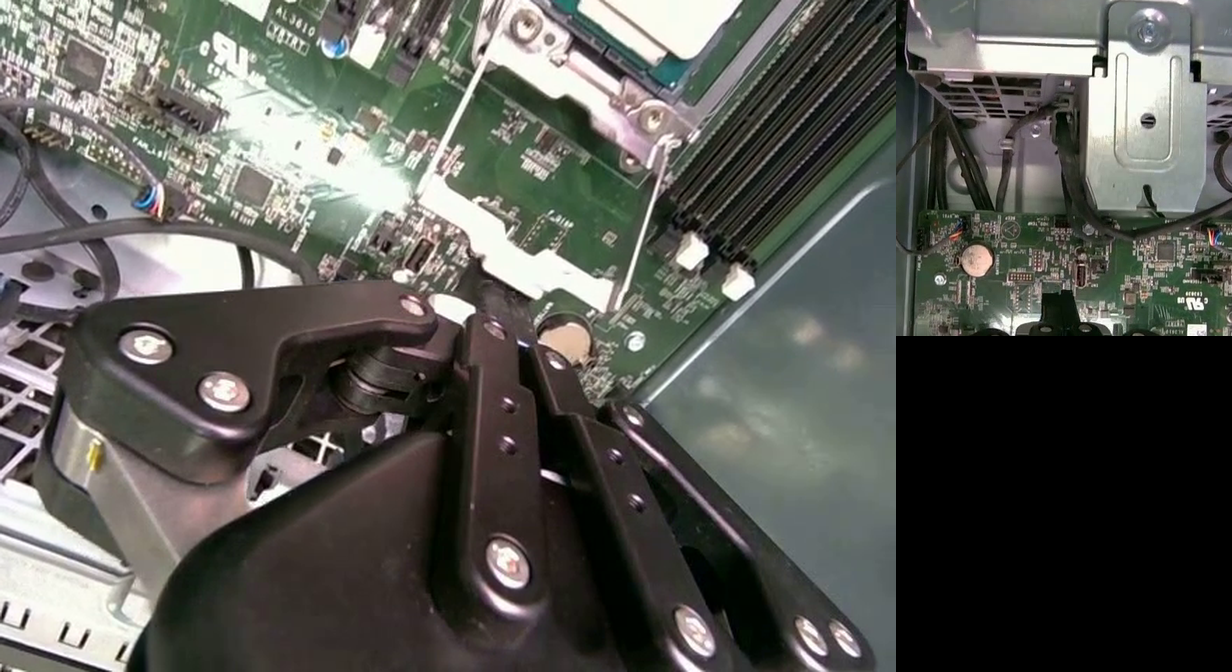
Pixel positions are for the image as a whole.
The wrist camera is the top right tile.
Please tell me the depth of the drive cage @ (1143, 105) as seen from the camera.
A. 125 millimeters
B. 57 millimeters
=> A. 125 millimeters
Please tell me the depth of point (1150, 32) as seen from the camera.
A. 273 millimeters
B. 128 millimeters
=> B. 128 millimeters
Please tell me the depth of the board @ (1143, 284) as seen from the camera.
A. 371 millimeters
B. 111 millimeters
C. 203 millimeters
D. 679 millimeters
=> C. 203 millimeters
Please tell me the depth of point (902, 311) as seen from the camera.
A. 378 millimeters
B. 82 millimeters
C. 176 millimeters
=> C. 176 millimeters
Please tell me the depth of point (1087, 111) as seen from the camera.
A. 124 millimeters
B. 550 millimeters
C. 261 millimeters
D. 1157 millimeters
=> A. 124 millimeters
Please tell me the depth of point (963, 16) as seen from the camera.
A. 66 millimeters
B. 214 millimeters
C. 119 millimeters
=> C. 119 millimeters
